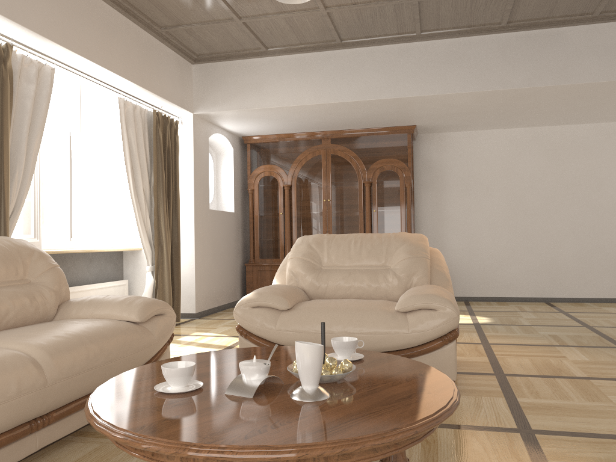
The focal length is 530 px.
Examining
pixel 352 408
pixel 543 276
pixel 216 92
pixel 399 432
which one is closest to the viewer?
pixel 399 432

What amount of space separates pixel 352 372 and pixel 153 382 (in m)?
0.66

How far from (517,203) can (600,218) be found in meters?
1.03

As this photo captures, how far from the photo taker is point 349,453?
1.27 meters

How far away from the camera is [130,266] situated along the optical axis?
6158mm

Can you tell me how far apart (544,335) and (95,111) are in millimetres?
5038

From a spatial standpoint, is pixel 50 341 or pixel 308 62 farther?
pixel 308 62

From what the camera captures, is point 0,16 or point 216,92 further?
point 216,92

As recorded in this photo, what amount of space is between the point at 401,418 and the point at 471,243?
243 inches

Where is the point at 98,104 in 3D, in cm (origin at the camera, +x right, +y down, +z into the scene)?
(-218, -131, 554)

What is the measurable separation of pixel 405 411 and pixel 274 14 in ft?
13.8

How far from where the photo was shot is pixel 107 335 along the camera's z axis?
241 cm

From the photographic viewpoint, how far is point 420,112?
6.13 m

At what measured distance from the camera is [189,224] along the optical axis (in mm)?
5990

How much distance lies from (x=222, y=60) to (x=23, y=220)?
2.78m

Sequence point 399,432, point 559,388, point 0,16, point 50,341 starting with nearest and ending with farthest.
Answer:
point 399,432 < point 50,341 < point 559,388 < point 0,16

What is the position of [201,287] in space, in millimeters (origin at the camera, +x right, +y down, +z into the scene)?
(-1220, 646, 6128)

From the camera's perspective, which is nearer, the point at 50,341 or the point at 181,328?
the point at 50,341

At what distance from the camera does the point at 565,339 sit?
4404 millimetres

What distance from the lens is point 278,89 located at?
18.9 feet

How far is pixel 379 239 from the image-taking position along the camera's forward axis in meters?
3.67

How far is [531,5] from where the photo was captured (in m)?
4.73

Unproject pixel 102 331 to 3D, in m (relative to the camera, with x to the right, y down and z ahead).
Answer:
(-0.93, 0.46, 2.42)
